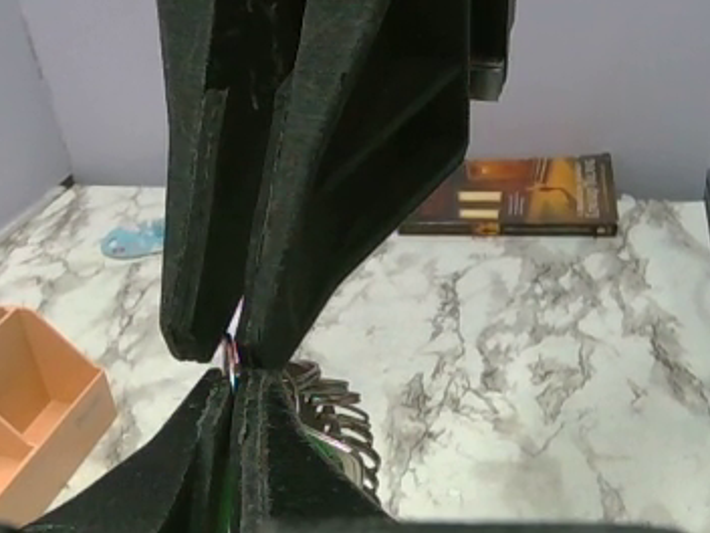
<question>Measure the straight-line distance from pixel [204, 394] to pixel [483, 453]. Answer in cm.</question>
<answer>Close to 41.2 cm.</answer>
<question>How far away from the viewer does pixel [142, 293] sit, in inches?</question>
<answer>Looks like 28.4 in.</answer>
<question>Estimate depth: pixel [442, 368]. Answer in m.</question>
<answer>0.589 m, roughly.</answer>
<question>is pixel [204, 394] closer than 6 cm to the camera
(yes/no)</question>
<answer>No</answer>
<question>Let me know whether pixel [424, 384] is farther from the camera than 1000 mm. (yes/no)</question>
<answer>No</answer>
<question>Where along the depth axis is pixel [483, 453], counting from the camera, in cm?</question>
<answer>51.1 cm.</answer>
